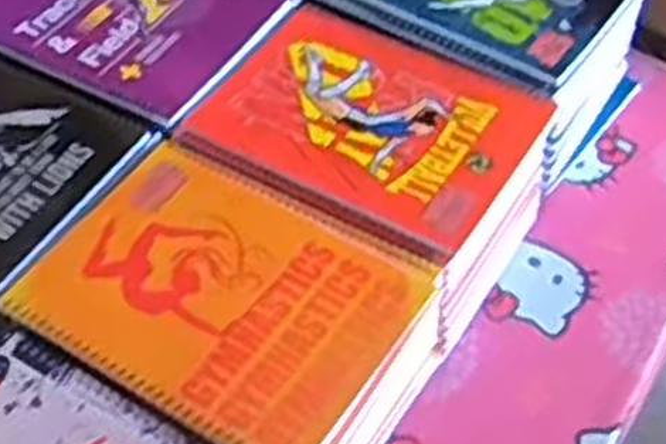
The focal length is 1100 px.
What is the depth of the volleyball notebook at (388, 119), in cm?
71.5
